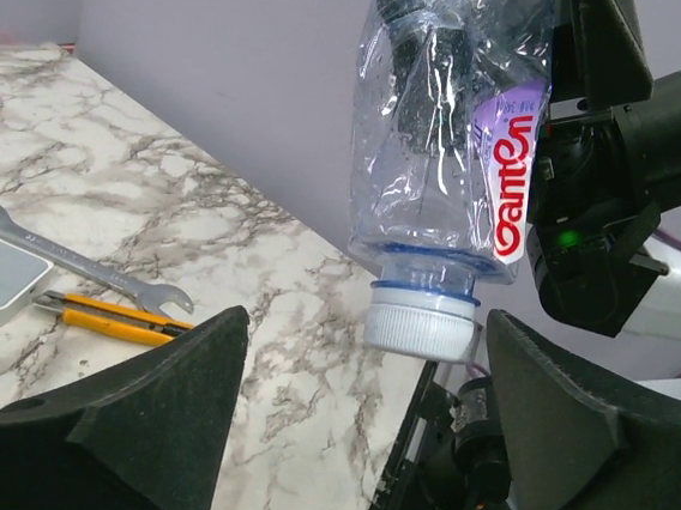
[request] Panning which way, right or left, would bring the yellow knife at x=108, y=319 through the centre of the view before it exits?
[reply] Left
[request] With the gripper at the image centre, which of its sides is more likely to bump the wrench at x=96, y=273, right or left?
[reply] Left
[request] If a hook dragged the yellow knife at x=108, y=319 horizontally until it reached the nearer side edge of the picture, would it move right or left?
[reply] Left
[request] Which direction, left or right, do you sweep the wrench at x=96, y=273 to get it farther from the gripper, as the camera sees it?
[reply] Left
